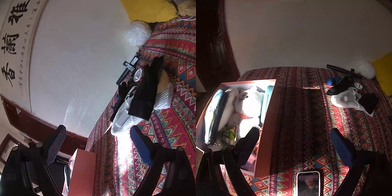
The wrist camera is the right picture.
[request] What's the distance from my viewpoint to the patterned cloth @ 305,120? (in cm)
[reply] Approximately 39.7 centimetres.
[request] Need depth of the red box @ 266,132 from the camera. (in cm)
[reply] Approximately 26.2 centimetres.
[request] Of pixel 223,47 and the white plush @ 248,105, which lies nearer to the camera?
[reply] The white plush @ 248,105.
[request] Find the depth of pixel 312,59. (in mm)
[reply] Approximately 708 millimetres.
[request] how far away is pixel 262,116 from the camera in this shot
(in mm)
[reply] Approximately 321 millimetres.
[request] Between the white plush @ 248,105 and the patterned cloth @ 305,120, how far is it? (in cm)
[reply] Approximately 24.7 centimetres.
